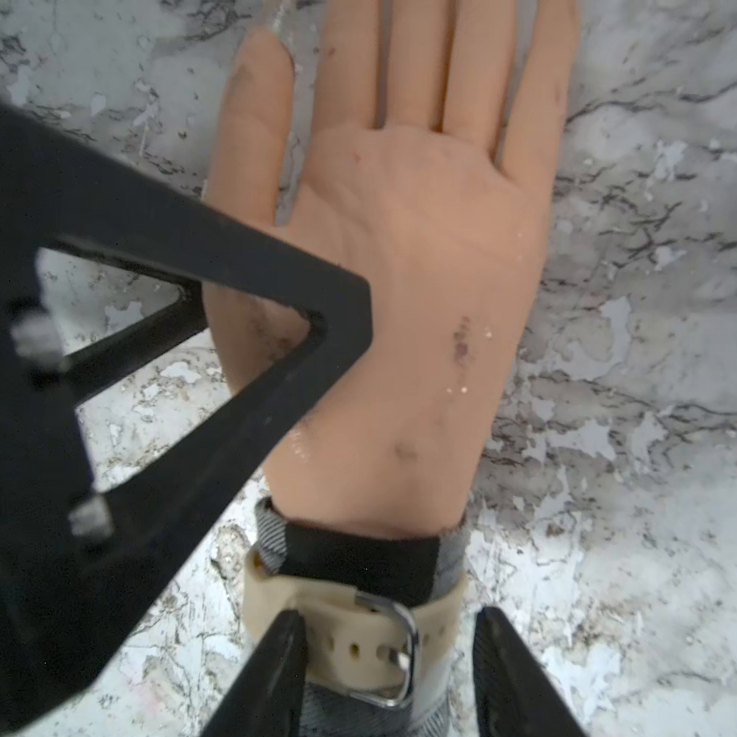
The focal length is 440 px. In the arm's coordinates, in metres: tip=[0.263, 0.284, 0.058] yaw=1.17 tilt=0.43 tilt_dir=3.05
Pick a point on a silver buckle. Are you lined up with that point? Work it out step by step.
Silver buckle: at (400, 658)
Going straight down, the gripper lands at: (381, 638)
Offset right in the picture ≈ 0.004 m
Offset up in the picture ≈ -0.002 m
Picture right, in the arm's axes = (cos(yaw), sin(yaw)) = (cos(1.17), sin(1.17)) = (0.390, 0.921)
Picture up, in the arm's axes = (-sin(yaw), cos(yaw)) = (-0.921, 0.390)
Move = offset right · picture right + offset up · picture up = 0.004 · (0.390, 0.921) + (-0.002) · (-0.921, 0.390) = (0.003, 0.003) m
New position = tip + move = (0.263, 0.284) + (0.003, 0.003) = (0.266, 0.287) m
Length of the move = √(0.003² + 0.003²) = 0.004 m
Lined up (within 0.02 m)? 0.004 < 0.02, so yes
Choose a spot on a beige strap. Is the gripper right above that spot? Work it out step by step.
Beige strap: at (352, 636)
Going straight down, the gripper lands at: (381, 638)
Offset right in the picture ≈ -0.006 m
Offset up in the picture ≈ 0.002 m
Picture right, in the arm's axes = (cos(yaw), sin(yaw)) = (cos(1.17), sin(1.17)) = (0.390, 0.921)
Picture up, in the arm's axes = (-sin(yaw), cos(yaw)) = (-0.921, 0.390)
Move = offset right · picture right + offset up · picture up = -0.006 · (0.390, 0.921) + 0.002 · (-0.921, 0.390) = (-0.004, -0.005) m
New position = tip + move = (0.263, 0.284) + (-0.004, -0.005) = (0.259, 0.279) m
Length of the move = √((-0.004)² + (-0.005)²) = 0.006 m
Lined up (within 0.02 m)? 0.006 < 0.02, so yes
